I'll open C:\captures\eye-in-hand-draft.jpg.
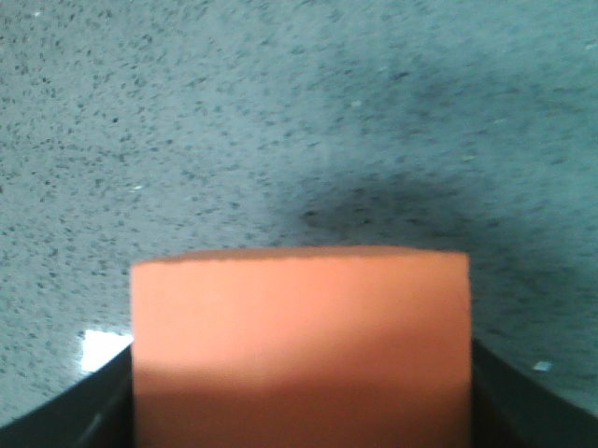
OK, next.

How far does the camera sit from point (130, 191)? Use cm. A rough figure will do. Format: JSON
{"estimate_cm": 20}
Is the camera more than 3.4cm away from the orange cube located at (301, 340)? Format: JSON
{"estimate": true}
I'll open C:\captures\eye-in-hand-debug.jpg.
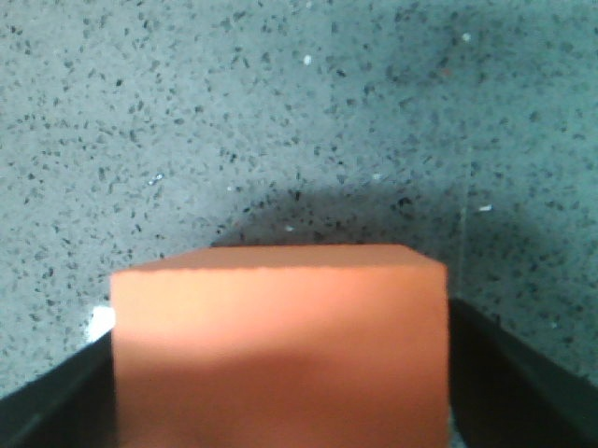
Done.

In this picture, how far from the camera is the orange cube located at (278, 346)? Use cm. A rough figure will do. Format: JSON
{"estimate_cm": 8}
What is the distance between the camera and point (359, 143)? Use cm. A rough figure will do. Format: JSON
{"estimate_cm": 14}
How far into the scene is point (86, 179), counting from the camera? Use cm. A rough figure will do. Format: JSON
{"estimate_cm": 15}
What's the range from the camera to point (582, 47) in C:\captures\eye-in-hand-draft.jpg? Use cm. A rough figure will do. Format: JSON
{"estimate_cm": 19}
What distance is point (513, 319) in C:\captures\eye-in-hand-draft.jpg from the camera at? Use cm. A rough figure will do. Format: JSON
{"estimate_cm": 19}
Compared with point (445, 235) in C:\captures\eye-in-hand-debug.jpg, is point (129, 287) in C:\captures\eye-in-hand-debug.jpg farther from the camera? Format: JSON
{"estimate": false}
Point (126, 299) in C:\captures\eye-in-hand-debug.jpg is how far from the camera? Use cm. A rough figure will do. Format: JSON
{"estimate_cm": 8}
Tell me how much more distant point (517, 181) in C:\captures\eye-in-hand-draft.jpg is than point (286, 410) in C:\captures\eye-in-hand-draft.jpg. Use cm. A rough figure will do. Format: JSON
{"estimate_cm": 12}
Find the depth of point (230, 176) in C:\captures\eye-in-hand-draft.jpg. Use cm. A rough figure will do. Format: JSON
{"estimate_cm": 20}
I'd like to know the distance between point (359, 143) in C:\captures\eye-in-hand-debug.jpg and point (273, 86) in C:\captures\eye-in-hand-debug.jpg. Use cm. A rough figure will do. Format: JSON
{"estimate_cm": 3}
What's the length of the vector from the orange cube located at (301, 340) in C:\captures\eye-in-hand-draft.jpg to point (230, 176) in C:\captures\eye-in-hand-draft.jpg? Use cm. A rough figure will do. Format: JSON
{"estimate_cm": 13}
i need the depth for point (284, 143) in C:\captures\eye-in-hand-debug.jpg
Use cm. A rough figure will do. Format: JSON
{"estimate_cm": 14}
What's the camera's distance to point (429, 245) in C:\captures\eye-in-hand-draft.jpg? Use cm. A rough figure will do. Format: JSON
{"estimate_cm": 19}
